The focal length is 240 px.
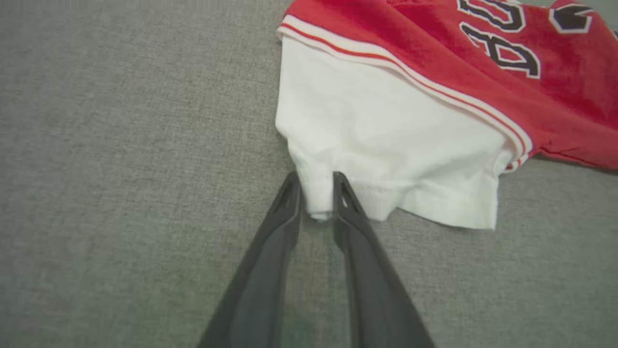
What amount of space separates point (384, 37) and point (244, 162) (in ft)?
0.390

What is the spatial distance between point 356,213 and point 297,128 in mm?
54

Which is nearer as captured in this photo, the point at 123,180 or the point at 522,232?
the point at 123,180

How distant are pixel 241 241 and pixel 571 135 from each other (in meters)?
0.202

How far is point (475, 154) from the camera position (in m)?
0.118

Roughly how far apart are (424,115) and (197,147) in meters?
0.120

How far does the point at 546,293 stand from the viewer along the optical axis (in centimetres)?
10.8

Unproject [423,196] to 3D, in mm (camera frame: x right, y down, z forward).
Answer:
(56, 14, 115)

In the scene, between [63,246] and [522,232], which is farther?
[522,232]

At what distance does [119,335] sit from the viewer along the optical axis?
0.251 feet

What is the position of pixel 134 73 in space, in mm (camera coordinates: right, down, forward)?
(-89, -48, 117)

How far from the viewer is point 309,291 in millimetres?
92

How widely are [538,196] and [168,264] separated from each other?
0.189 metres

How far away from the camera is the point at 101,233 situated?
0.283 feet

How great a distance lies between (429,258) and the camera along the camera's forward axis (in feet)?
0.344

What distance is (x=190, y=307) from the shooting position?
0.274ft

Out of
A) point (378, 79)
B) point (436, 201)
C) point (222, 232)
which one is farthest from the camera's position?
point (378, 79)

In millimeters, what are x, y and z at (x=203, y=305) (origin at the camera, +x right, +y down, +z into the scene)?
(-39, 50, 84)

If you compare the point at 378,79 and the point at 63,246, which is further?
the point at 378,79

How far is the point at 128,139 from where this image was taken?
0.102 metres

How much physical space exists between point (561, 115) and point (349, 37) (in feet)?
0.457

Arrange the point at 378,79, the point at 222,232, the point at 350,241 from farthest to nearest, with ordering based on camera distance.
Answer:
the point at 378,79
the point at 222,232
the point at 350,241

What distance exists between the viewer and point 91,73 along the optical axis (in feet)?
0.370
